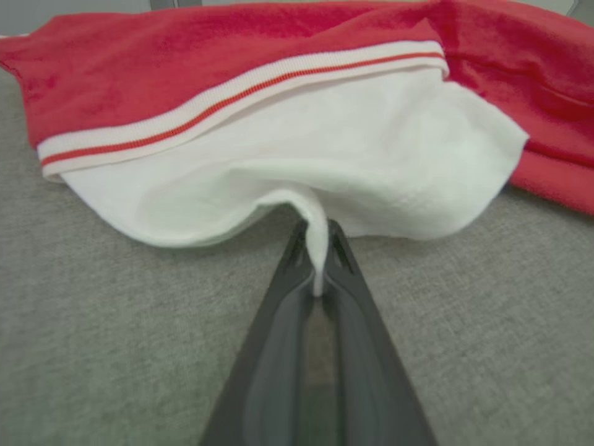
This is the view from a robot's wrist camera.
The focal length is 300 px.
the white sleeve near 315,160 depth value: 8.6 cm
pixel 510,290 camera range: 10.3 cm
line length pixel 544,284 to the white sleeve near 315,160: 9.6 cm
pixel 567,236 vs pixel 236,285 nearer: pixel 236,285
extra depth of pixel 80,87 over pixel 404,185: 3.7 cm
distance from pixel 80,87 to pixel 567,236: 21.1 cm
depth at pixel 544,284: 10.5 cm
